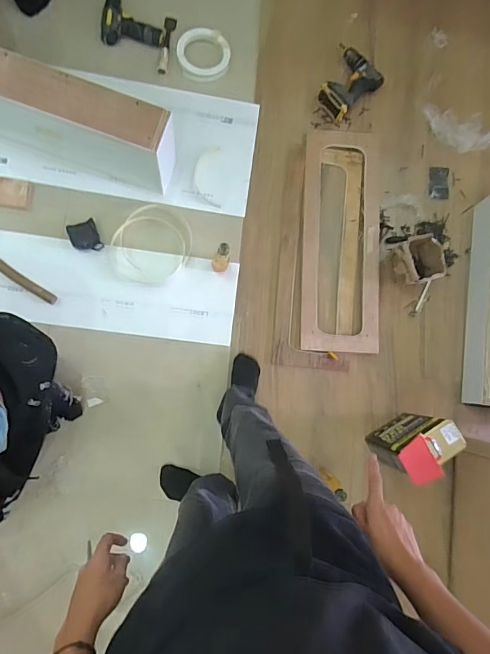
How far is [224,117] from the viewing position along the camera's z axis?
4.585 ft

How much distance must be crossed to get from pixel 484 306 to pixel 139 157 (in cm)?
116.8

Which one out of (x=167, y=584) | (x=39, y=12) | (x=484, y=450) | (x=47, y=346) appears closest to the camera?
(x=167, y=584)

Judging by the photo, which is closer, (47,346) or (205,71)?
(47,346)

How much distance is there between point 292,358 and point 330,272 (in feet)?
0.999

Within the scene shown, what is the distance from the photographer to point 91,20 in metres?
1.337

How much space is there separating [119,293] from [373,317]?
0.792 metres

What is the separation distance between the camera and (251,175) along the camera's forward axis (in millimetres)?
1388

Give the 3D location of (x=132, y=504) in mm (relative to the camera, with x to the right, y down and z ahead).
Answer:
(-332, 519, 1269)

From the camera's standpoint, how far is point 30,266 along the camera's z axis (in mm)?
1284

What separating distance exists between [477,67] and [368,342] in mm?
1089

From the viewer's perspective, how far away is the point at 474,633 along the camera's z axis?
1.343ft

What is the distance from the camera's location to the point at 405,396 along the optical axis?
4.518 feet

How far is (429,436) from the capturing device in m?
1.114

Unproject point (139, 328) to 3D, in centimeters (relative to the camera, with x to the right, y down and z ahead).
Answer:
(-32.3, 0.5, 132.2)

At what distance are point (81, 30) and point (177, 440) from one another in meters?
1.307

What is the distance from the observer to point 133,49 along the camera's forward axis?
1368mm

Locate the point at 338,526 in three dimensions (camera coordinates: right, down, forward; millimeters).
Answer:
(108, 230, 498)

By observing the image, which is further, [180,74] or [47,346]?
[180,74]

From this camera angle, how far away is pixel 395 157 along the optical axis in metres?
1.462

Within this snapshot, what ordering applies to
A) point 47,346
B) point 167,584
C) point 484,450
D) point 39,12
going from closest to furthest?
point 167,584 → point 47,346 → point 484,450 → point 39,12

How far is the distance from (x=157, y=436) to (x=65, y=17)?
4.356 feet
